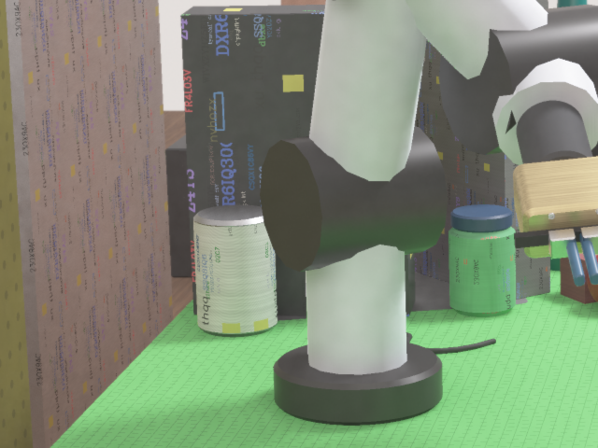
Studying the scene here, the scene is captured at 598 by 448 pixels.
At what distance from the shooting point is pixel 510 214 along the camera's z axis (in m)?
2.147

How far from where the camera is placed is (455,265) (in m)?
2.152

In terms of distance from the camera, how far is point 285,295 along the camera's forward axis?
7.141ft

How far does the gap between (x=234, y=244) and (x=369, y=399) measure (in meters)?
0.299

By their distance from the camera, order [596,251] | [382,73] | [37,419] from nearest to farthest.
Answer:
[596,251]
[382,73]
[37,419]

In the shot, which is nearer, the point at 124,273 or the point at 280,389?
the point at 280,389

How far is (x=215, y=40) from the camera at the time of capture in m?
2.130

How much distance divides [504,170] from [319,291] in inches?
14.69

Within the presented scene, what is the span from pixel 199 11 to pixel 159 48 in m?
1.769

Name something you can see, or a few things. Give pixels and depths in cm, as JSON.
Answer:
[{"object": "can", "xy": [234, 272], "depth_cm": 209.7}]

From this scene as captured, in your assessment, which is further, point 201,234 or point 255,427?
point 201,234

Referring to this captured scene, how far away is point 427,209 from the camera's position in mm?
1851

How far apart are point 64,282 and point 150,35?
0.604m

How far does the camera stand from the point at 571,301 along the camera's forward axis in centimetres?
220.3

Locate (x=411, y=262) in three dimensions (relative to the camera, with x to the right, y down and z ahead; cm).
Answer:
(10.7, 3.7, 218.2)

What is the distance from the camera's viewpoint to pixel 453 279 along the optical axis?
2.158 meters

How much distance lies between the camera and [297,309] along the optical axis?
2.178m

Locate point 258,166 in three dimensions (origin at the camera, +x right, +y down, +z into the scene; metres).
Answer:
(-0.038, -0.054, 2.152)
